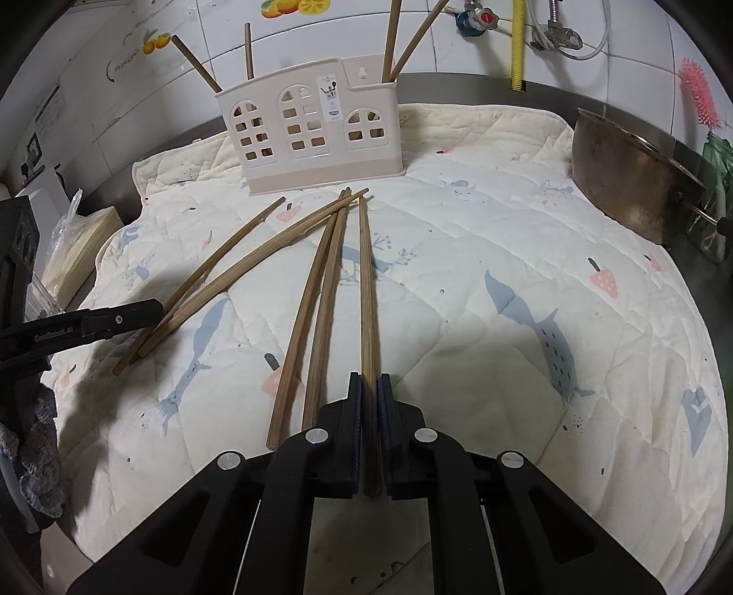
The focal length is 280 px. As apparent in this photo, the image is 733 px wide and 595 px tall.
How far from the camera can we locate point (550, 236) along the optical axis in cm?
18.1

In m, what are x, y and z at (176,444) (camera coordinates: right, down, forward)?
(-0.104, 0.073, 0.116)

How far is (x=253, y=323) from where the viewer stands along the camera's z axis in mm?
167

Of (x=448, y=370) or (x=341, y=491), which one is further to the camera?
(x=448, y=370)

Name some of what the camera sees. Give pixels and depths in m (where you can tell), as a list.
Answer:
- pink brush (699, 91)
- chopstick (367, 284): 0.167 m
- metal bowl (632, 179)
- wooden box (82, 248)

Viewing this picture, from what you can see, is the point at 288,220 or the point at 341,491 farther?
the point at 288,220

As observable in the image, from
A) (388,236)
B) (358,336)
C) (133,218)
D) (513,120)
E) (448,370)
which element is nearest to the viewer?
(448,370)

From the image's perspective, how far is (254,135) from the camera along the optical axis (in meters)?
0.248

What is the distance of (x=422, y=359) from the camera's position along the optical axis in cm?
13.4

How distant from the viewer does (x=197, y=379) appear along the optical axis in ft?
0.473

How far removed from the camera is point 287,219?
9.74 inches

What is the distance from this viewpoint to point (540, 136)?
297mm

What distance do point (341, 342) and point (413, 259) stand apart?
7.6cm

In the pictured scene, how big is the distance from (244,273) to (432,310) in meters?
0.143

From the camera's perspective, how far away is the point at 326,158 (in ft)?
0.878

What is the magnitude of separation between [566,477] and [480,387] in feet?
0.201

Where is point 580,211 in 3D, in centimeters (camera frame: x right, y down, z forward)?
(20.9, -9.7, 20.3)

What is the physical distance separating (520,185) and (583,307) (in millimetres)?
174
